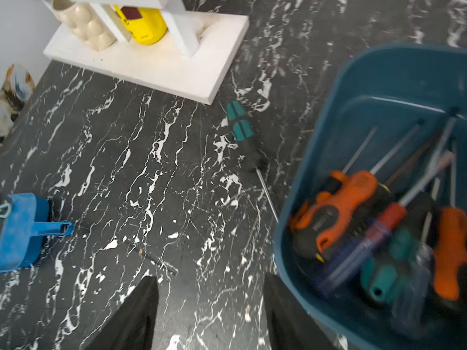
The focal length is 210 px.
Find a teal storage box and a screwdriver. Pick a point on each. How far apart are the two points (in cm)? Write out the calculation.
Teal storage box: pixel (399, 84), depth ≈ 22.7 cm
Screwdriver: pixel (453, 272), depth ≈ 16.7 cm
Gap across the image ≈ 16.4 cm
Depth gap = 22.7 − 16.7 = 6.0 cm
Distance = √(gap across the image² + depth gap²) = √(16.4² + 6.0²) = 17.5 cm
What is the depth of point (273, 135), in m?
0.279
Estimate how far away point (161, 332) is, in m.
0.247
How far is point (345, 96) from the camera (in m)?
0.251
